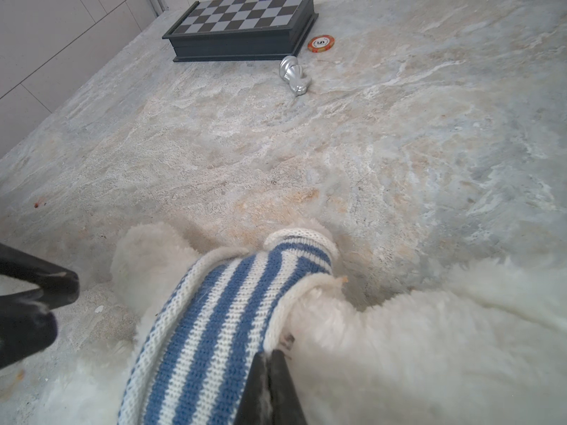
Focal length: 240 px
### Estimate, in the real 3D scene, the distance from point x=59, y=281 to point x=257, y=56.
approx. 40.5cm

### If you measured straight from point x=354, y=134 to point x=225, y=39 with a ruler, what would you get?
approx. 28.0cm

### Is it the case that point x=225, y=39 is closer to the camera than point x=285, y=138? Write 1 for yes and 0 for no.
0

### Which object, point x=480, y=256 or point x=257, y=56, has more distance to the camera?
point x=257, y=56

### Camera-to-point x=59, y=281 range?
approx. 10.5cm

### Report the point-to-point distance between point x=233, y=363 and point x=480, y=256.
approx. 20.0cm

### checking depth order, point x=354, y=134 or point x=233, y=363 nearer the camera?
point x=233, y=363

